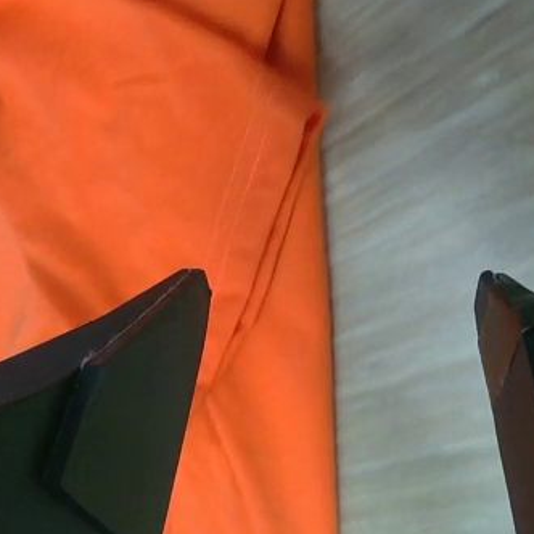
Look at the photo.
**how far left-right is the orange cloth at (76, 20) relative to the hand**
9 cm to the left

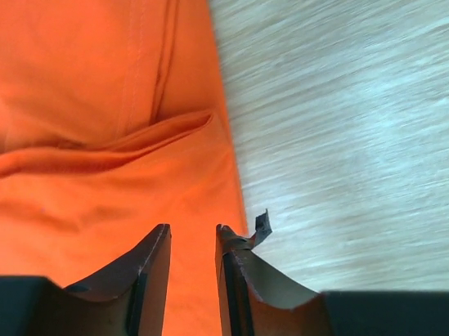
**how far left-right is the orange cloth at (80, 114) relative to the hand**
7 cm to the left

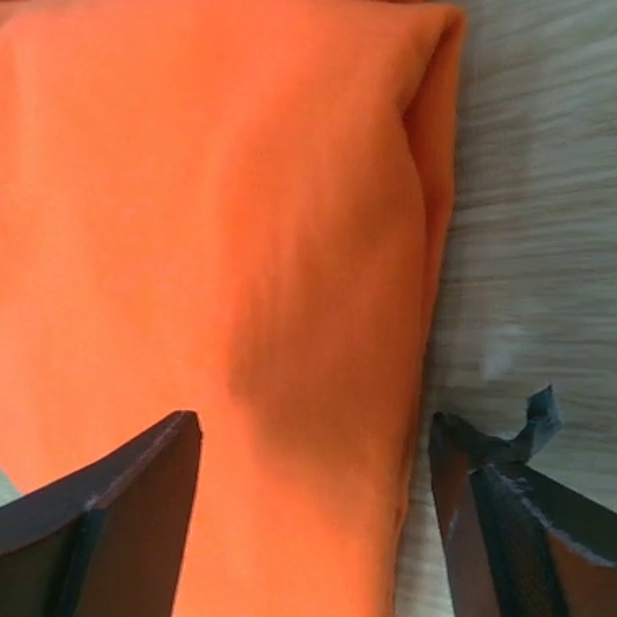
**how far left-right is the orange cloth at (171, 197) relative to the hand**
3 cm to the left

